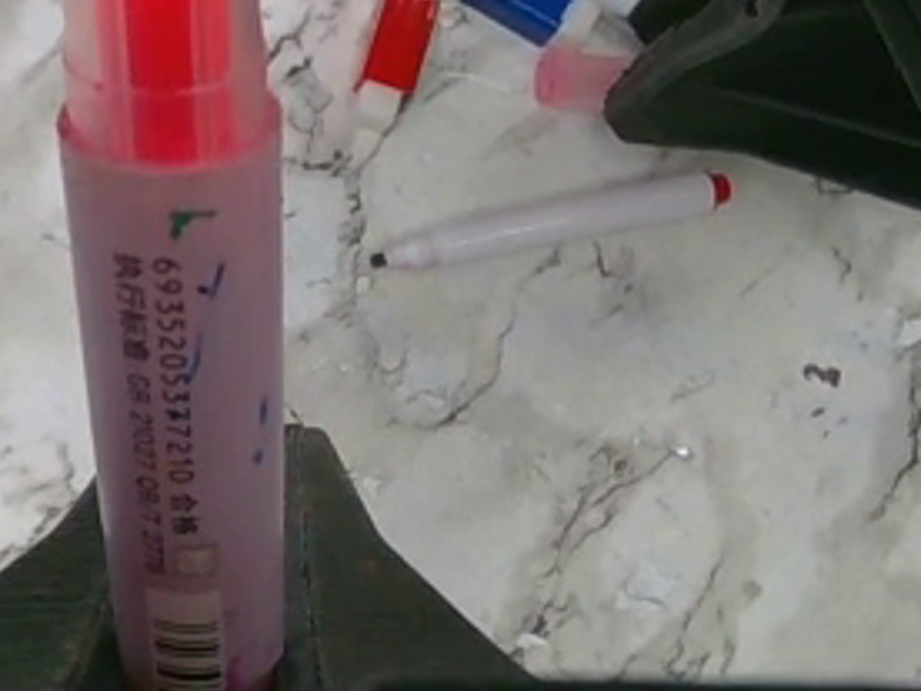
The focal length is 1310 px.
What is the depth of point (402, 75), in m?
0.29
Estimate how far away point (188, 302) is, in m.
0.07
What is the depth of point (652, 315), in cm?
30.3
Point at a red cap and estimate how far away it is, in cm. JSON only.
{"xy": [398, 48], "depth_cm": 28.8}
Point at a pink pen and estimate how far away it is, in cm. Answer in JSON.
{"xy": [168, 121], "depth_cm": 6.1}
